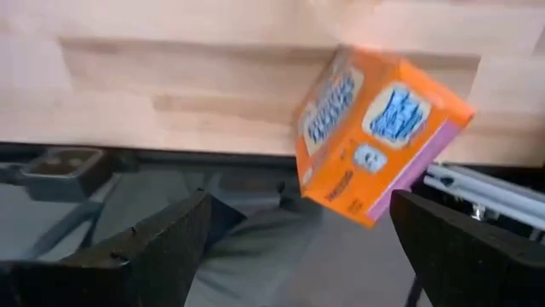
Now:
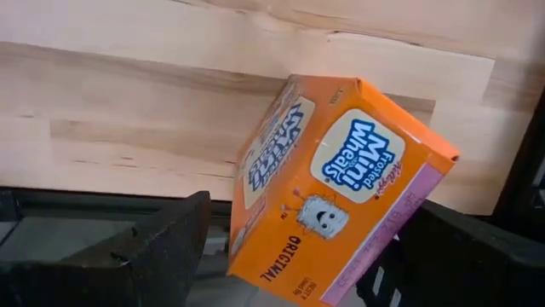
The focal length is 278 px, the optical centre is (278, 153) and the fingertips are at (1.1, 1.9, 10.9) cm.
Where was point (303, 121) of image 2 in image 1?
[354, 90]
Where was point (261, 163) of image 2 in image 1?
[318, 121]
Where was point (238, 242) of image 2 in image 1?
[308, 176]
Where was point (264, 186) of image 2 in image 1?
[324, 138]
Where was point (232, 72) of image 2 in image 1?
[288, 48]
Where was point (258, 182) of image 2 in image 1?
[318, 136]
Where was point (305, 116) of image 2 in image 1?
[355, 86]
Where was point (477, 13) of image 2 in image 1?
out of view
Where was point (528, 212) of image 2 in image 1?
out of view
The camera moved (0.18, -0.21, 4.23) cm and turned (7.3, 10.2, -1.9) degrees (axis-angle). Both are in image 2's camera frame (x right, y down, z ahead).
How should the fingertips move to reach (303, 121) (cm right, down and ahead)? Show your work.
Match in image 1: (354, 90)
Lens distortion: small
Corrected for the turn = (354, 90) rotated by (-7.3, -10.2, 1.9) degrees = (303, 129)
Parallax in y = 129 - 121 = 8 px, too small to triangulate
Estimated depth ~ 10.3 cm
Right of the camera = (x - centre x) * depth / focal length = (303 - 278) * 10.3 / 278 = 0.9 cm
Down from the camera = (y - centre y) * depth / focal length = (121 - 153) * 10.3 / 278 = -1.2 cm
Offset = (right, down, depth) - fingertips = (0.9, -1.2, 10.3) - (1.1, 1.9, 10.9) = (-0.2, -3.1, -0.6) cm
Would the fingertips close on that exact spot? no
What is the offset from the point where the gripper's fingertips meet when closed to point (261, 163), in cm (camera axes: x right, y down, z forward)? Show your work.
Match in image 1: (318, 121)
Lens distortion: small
Corrected for the turn = (318, 121) rotated by (-7.3, -10.2, 1.9) degrees = (269, 157)
Parallax in x = 269 - 261 = 8 px, too small to triangulate
Estimated depth ~ 12.7 cm
Right of the camera = (x - centre x) * depth / focal length = (261 - 278) * 12.7 / 278 = -0.8 cm
Down from the camera = (y - centre y) * depth / focal length = (163 - 153) * 12.7 / 278 = 0.5 cm
Offset = (right, down, depth) - fingertips = (-0.8, 0.5, 12.7) - (1.1, 1.9, 10.9) = (-1.9, -1.4, 1.8) cm
Would the fingertips close on that exact spot? no
